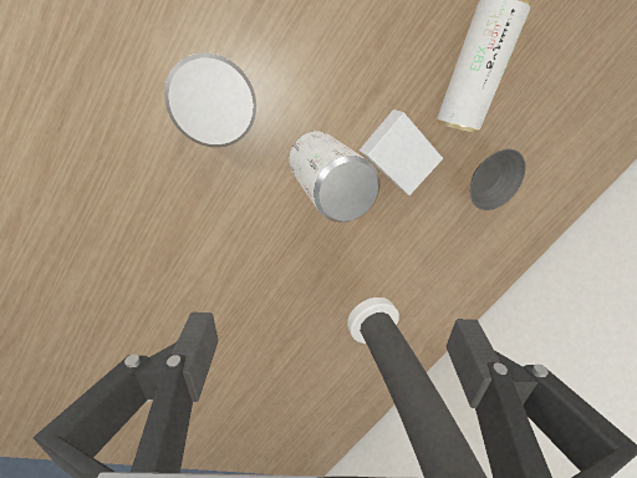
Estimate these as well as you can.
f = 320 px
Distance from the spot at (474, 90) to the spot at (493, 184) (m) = 0.18 m
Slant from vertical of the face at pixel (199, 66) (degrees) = 90 degrees
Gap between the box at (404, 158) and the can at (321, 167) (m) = 0.03 m
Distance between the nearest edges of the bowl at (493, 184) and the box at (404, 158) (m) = 0.06 m
